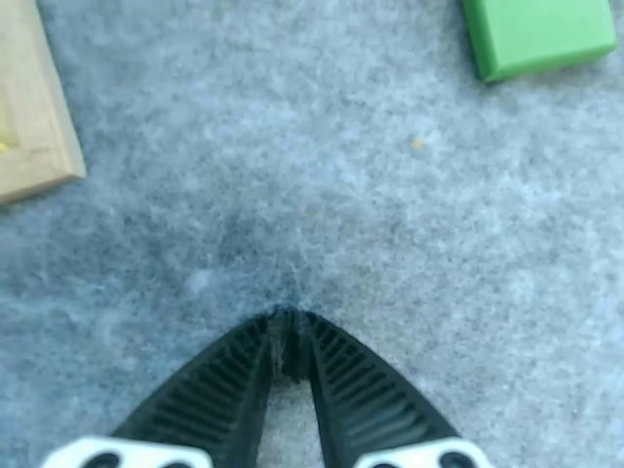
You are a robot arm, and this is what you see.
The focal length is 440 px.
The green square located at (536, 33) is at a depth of 12.3 cm.
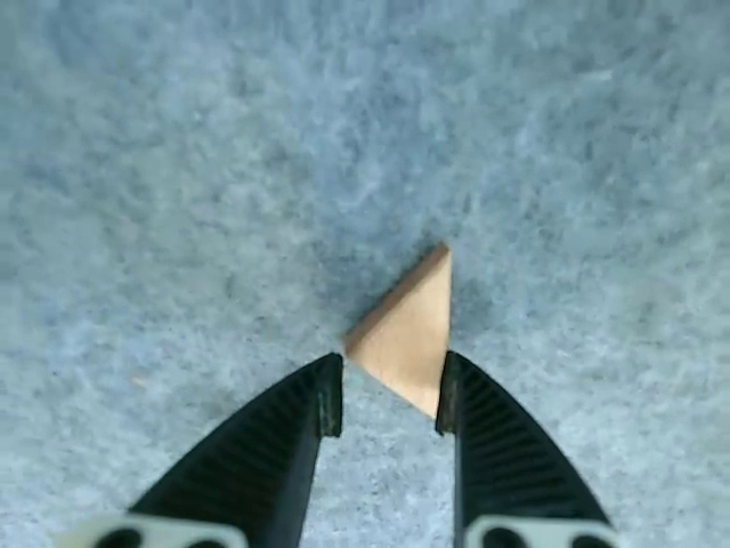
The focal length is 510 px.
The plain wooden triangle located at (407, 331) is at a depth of 12.0 cm.
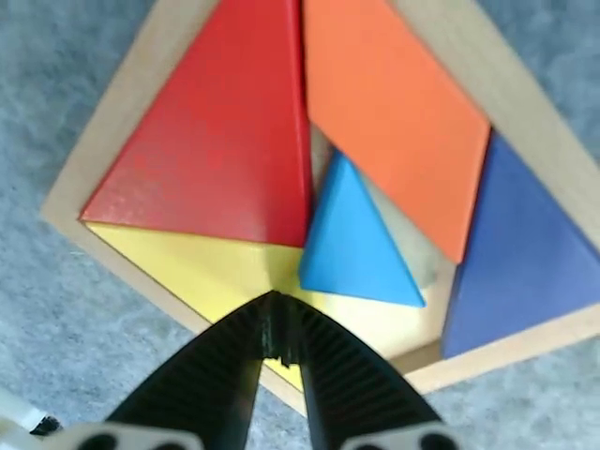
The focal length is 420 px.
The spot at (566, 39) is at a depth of 7.7 cm.
